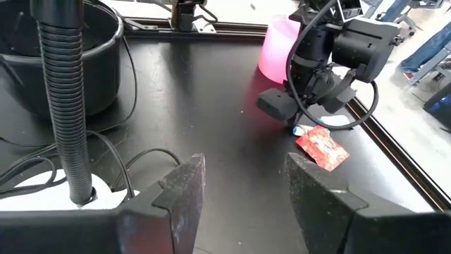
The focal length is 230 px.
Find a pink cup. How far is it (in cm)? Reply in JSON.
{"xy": [273, 53], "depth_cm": 51.6}
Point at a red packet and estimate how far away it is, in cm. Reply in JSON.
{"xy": [317, 143], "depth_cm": 45.1}
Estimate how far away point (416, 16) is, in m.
3.48
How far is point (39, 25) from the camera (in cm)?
12.7
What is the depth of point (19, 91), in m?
0.28
